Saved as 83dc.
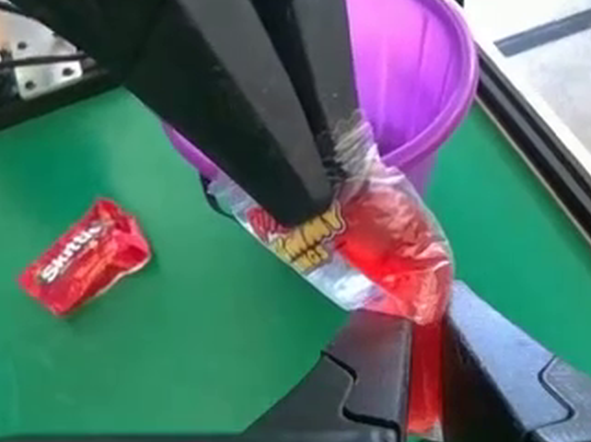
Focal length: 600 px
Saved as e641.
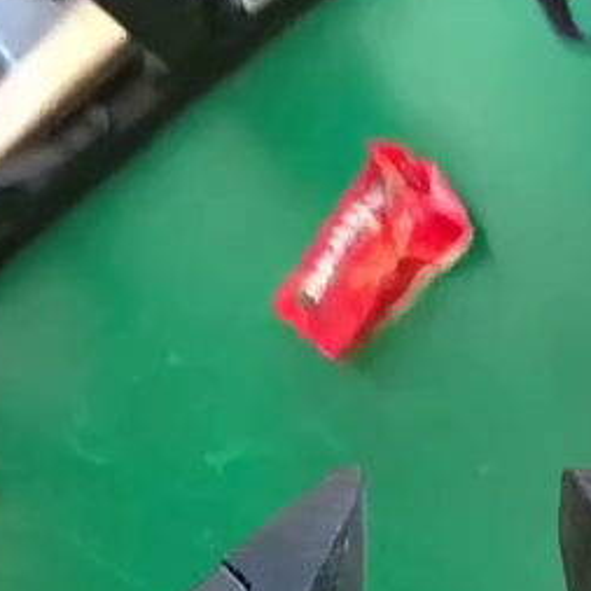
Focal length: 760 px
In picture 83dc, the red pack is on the left.
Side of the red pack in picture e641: right.
